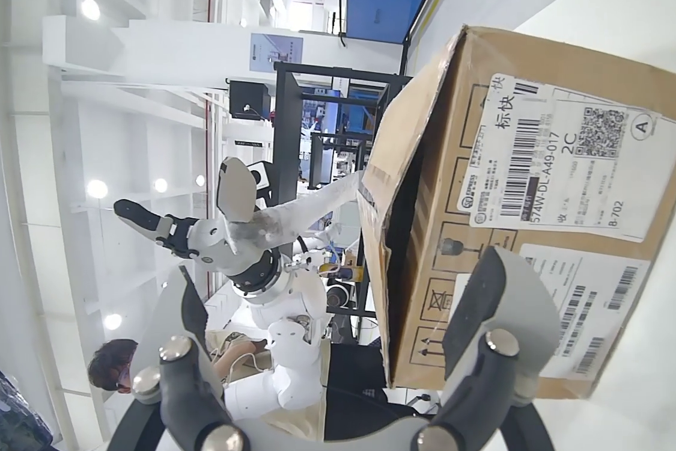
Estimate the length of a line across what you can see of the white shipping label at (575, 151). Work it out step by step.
Actual span ~ 8.0 cm
Edges: (556, 230), (590, 95)
Span in pixels = sqrt((590 - 556)**2 + (230 - 95)**2) = 139 px
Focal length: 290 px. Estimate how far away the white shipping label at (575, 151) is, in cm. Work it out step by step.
Depth = focal length * actual span / span in pixels = 290 * 8.0 / 139 = 16.7 cm
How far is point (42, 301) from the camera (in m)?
2.975
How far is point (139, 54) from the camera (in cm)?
337.9
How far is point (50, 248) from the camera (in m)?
2.885
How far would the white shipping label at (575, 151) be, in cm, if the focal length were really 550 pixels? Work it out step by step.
Depth = focal length * actual span / span in pixels = 550 * 8.0 / 139 = 31.7 cm
